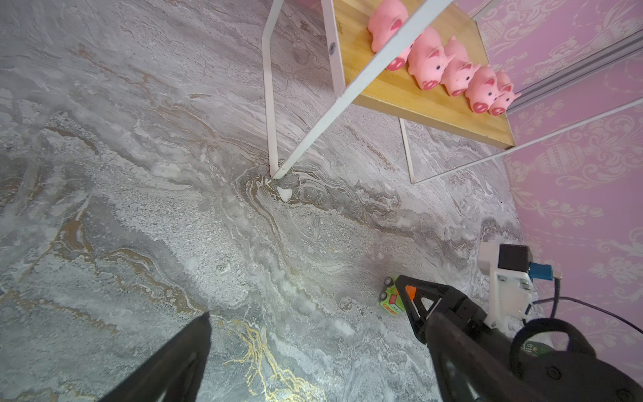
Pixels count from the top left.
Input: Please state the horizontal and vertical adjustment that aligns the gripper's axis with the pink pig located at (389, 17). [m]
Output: right 0.052 meters, up 0.124 meters
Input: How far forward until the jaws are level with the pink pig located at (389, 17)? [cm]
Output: 14.1 centimeters
